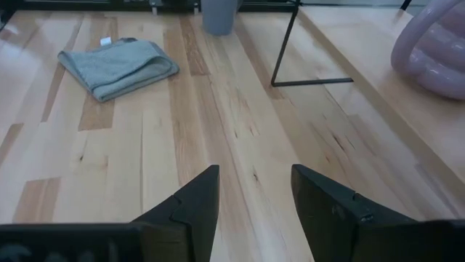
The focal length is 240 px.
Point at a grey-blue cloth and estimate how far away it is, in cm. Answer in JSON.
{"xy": [128, 64], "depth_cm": 42.8}
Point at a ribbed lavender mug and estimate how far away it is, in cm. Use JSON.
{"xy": [429, 52], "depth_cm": 21.9}
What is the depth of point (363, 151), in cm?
37.5
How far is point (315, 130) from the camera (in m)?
0.394
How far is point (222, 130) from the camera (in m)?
0.371
